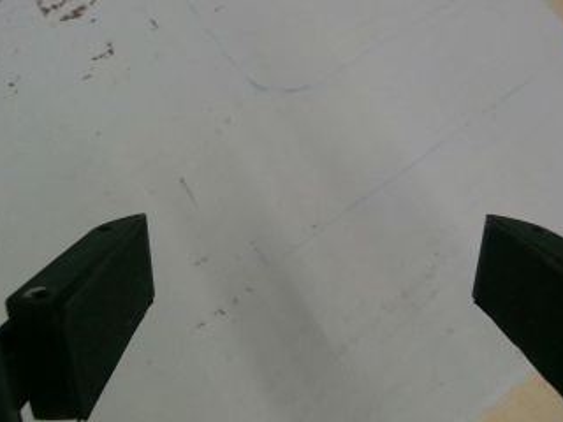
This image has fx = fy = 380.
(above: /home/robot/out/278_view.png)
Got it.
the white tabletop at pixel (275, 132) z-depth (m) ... 0.217
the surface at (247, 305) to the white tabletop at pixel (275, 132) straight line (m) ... 0.096
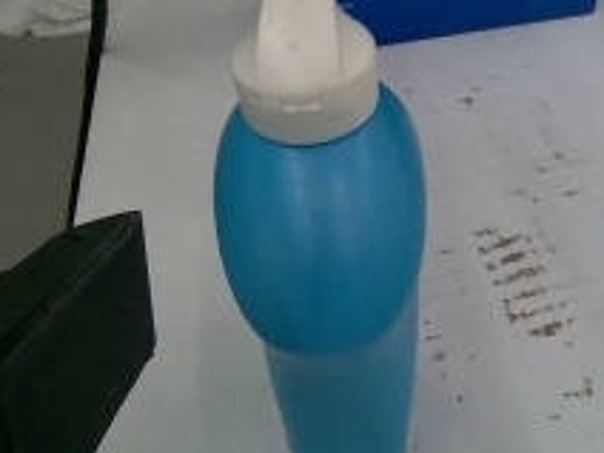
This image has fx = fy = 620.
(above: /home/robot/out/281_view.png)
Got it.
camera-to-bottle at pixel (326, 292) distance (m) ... 0.132
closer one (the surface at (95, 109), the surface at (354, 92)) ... surface at (354, 92)
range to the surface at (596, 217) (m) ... 0.330
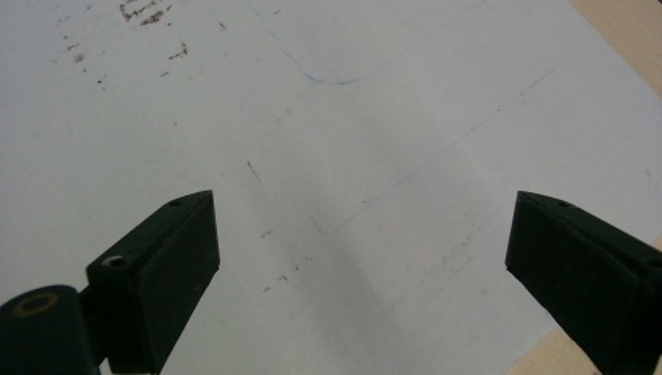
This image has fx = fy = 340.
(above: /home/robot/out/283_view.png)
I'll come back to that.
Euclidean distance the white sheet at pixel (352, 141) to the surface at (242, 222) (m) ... 0.085
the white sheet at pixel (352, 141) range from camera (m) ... 0.218
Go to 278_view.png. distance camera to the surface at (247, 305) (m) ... 0.193
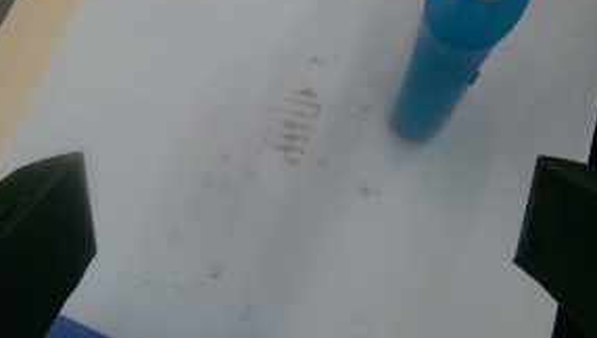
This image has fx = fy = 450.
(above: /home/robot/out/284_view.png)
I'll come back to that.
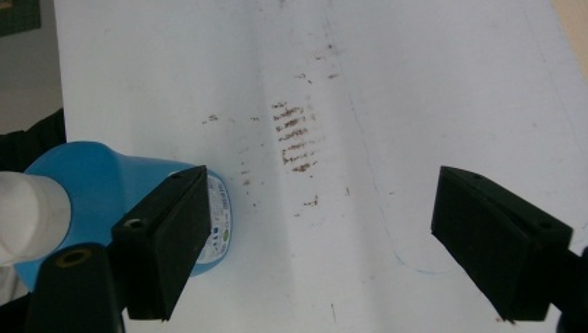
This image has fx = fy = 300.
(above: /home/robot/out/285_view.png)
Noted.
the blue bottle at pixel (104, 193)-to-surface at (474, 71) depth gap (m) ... 0.154
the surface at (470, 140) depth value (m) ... 0.273
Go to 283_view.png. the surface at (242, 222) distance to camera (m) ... 0.202
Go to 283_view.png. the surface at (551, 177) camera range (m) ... 0.220
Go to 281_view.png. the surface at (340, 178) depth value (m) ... 0.127
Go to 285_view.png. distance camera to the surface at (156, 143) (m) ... 0.308
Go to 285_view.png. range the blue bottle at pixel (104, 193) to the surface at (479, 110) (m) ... 0.298
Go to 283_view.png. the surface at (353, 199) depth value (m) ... 0.209
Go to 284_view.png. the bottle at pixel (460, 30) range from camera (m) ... 0.250
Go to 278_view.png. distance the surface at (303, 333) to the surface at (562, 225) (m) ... 0.159
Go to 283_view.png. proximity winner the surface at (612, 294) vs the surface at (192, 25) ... surface at (612, 294)
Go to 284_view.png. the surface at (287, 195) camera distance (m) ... 0.394
